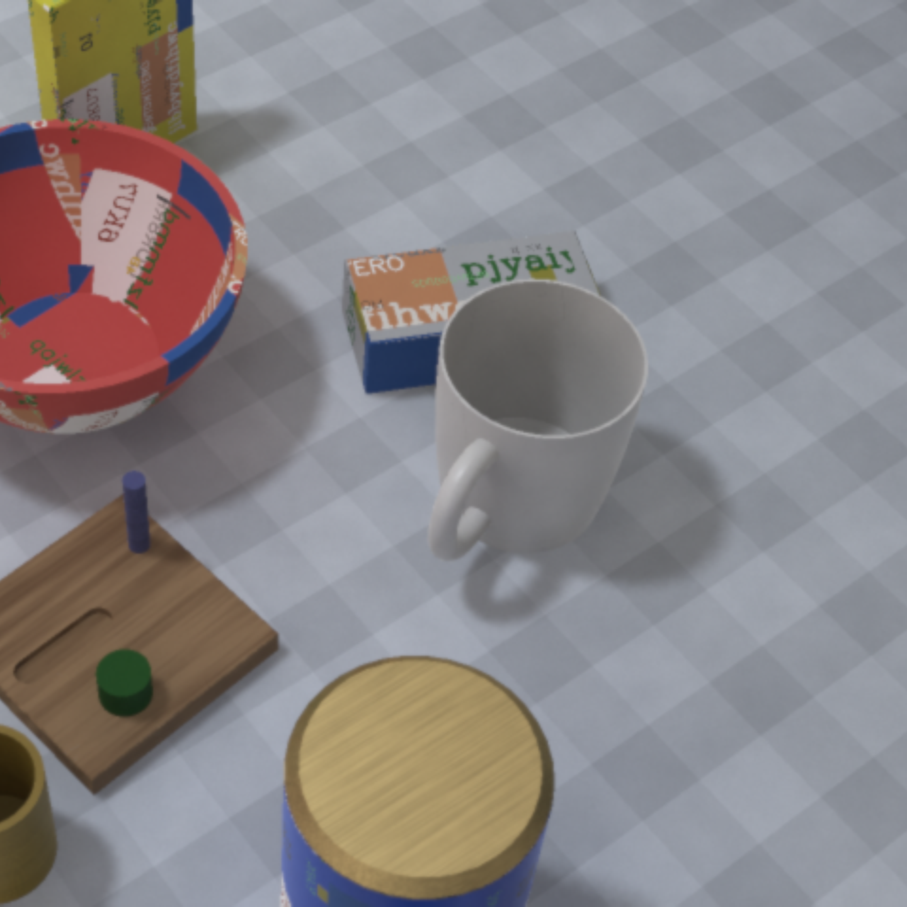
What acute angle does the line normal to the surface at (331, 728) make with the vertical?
0°
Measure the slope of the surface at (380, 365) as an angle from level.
90°
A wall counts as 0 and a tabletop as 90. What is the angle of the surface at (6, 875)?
0°
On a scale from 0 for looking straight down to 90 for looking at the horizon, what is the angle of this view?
38°
